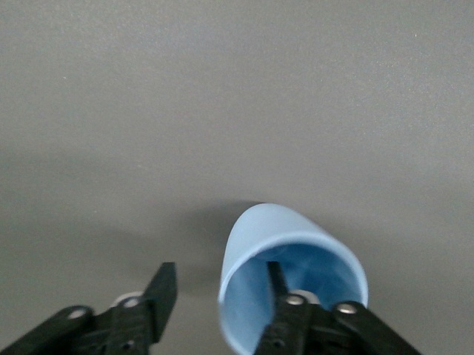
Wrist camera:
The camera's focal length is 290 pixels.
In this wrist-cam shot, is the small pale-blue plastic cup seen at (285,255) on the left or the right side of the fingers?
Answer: right
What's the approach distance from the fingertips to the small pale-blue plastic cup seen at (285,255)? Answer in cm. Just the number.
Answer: 6.3
